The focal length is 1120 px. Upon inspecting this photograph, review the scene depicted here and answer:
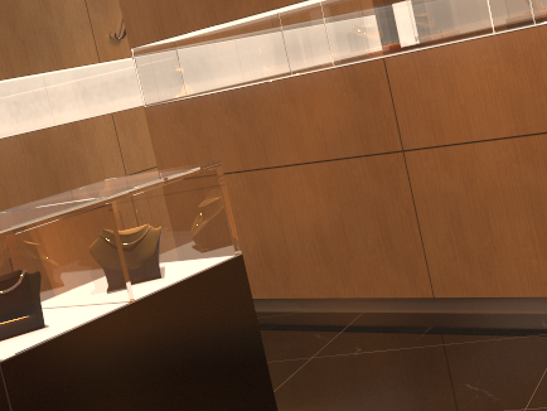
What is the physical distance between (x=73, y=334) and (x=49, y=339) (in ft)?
0.32

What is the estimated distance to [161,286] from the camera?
13.0ft

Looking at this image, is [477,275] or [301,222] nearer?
[477,275]

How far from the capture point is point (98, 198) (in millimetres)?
3772

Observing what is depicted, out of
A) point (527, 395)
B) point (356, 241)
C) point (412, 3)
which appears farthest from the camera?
point (356, 241)

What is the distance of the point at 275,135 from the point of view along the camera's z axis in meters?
6.72

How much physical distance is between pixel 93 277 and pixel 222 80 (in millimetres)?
3403

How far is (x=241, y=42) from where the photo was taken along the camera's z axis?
673 cm

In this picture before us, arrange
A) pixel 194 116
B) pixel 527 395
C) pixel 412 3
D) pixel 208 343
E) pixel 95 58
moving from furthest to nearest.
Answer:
pixel 95 58
pixel 194 116
pixel 412 3
pixel 527 395
pixel 208 343

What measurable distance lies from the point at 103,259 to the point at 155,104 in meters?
3.81

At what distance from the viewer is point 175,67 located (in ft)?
23.7

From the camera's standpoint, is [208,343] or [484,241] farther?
[484,241]

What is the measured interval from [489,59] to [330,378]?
5.76 ft

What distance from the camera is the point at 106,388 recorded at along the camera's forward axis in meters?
3.68

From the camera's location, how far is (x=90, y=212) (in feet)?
12.2

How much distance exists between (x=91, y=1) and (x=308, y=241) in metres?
3.22

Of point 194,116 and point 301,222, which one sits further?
point 194,116

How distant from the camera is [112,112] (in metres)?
8.89

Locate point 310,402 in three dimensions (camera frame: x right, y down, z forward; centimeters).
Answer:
(17, 90, 513)

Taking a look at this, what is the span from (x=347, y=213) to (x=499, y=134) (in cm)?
119

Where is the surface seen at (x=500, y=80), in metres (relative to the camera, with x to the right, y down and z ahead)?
(1.13, -0.62, 5.51)

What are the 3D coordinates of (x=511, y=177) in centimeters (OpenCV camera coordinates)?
(120, -14, 561)

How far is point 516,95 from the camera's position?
547 cm
